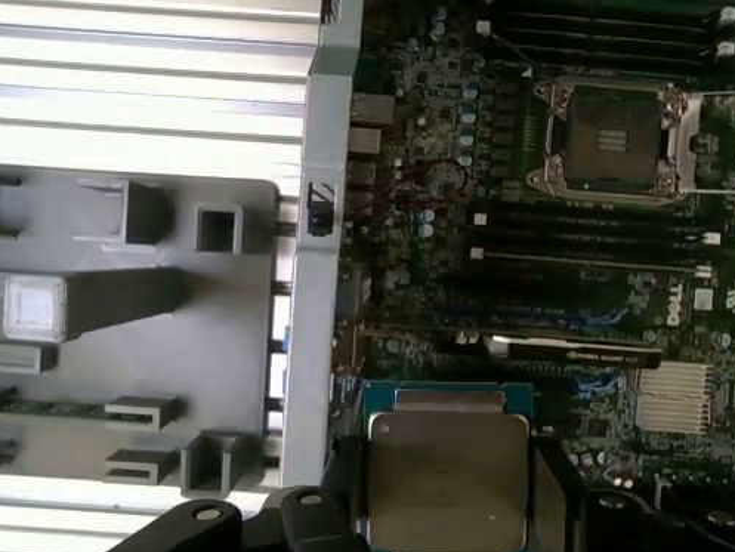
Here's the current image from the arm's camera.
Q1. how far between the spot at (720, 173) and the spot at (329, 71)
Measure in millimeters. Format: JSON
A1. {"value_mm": 275}

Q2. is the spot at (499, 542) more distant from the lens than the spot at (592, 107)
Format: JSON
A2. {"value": false}

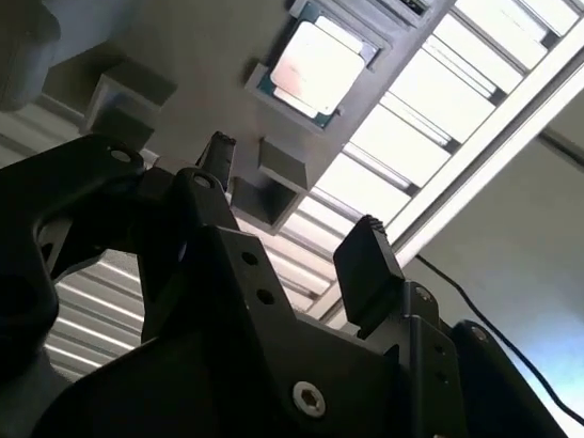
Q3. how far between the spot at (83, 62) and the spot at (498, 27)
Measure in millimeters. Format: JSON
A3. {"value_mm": 241}

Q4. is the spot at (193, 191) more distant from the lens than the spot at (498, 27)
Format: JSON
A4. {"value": false}

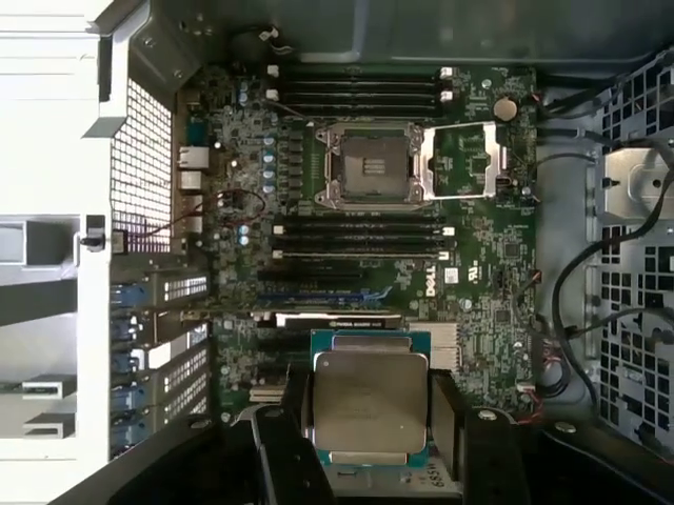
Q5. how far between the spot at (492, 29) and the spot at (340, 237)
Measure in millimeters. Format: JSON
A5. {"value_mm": 200}

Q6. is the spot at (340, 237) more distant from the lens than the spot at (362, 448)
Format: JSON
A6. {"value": true}

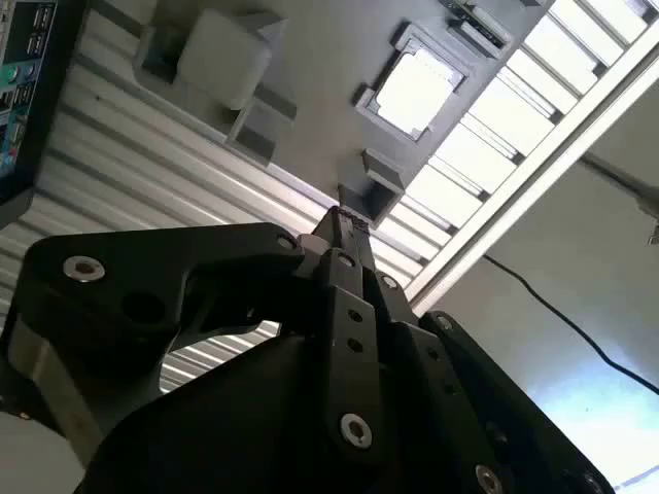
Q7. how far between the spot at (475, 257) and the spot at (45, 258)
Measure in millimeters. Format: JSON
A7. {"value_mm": 356}

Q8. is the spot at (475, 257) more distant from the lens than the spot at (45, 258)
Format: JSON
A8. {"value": true}

